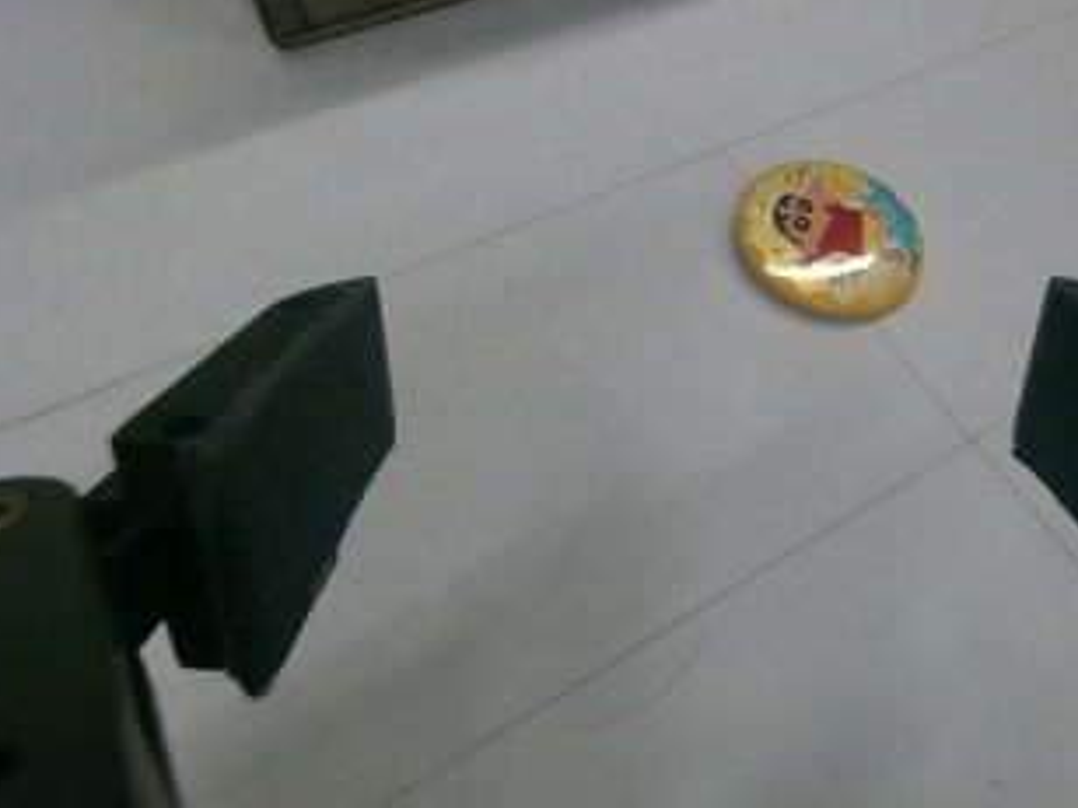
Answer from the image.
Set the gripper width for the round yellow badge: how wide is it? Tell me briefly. Somewhere near 4.3 cm.
